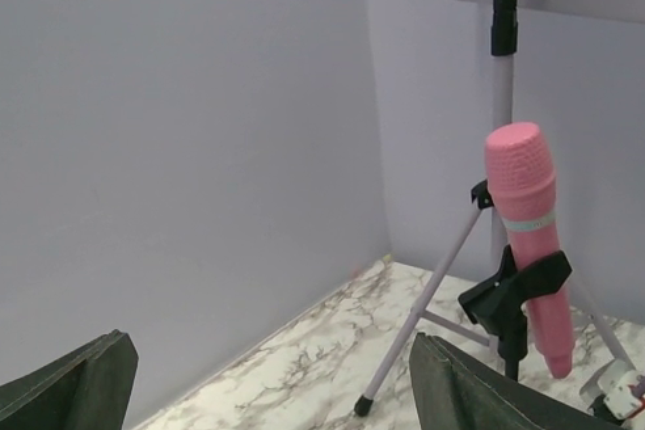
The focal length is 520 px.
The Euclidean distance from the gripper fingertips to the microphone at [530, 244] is 0.297m.
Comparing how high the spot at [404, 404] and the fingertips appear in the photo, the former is lower.
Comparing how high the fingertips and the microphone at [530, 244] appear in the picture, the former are lower.
